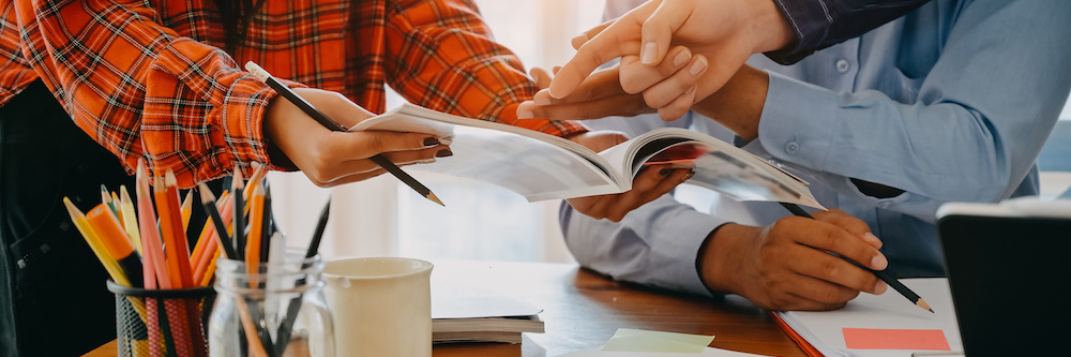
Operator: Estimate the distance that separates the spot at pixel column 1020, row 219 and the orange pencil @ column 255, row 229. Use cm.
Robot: 42.9 cm
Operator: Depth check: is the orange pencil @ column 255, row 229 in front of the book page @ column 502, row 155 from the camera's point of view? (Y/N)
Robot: Y
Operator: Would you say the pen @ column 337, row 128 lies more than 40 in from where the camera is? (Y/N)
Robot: N
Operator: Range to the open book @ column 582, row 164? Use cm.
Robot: 68.3 cm
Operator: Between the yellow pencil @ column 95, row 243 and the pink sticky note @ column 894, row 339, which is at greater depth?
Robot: The pink sticky note
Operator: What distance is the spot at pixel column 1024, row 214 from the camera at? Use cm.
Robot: 44.3 cm
